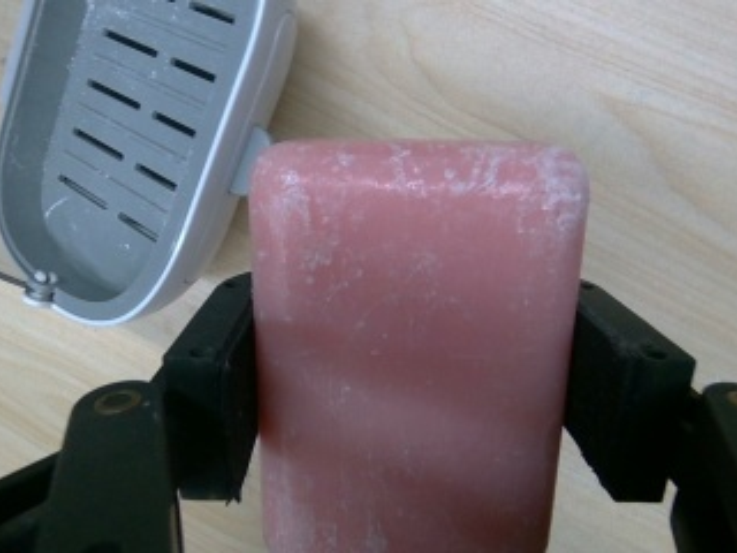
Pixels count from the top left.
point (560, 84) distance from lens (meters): 0.164
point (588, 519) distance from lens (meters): 0.183
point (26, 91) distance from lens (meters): 0.157
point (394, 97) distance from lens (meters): 0.172
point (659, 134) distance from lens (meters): 0.162
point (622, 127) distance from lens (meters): 0.164
